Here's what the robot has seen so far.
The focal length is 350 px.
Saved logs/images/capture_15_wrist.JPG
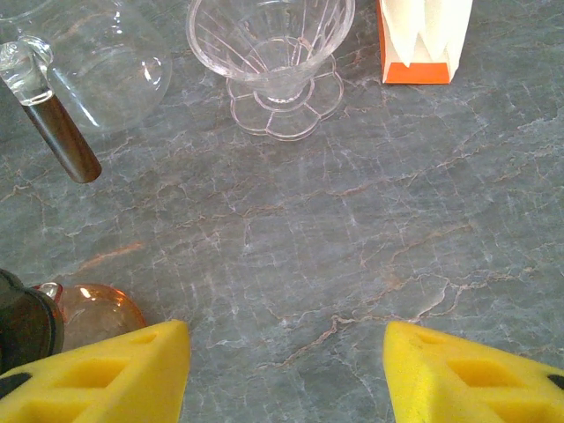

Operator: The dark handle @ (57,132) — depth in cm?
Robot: 22
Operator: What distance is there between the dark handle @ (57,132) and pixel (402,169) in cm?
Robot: 24
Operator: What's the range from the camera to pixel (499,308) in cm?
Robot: 22
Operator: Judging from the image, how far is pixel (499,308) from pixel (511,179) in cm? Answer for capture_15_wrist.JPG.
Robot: 9
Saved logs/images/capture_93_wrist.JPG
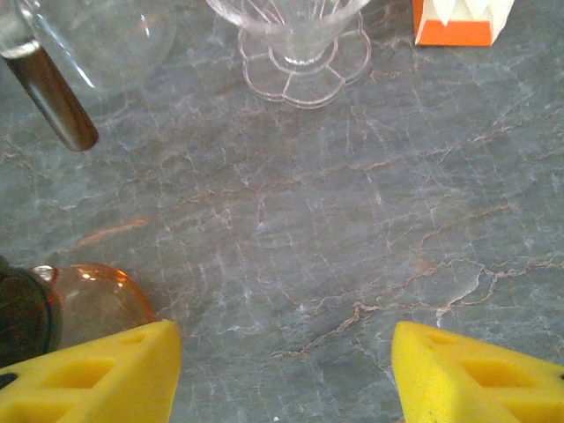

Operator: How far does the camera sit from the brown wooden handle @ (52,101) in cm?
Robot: 20
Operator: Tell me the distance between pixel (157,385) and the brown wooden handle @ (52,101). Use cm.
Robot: 19
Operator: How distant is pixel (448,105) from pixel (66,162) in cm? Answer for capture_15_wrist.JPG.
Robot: 28
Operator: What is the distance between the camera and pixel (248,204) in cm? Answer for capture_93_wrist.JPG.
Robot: 23
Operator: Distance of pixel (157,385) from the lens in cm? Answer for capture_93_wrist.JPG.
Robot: 8
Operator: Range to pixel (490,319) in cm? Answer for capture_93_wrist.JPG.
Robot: 20
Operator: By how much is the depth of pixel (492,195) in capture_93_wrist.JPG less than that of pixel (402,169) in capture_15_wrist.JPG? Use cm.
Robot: 4
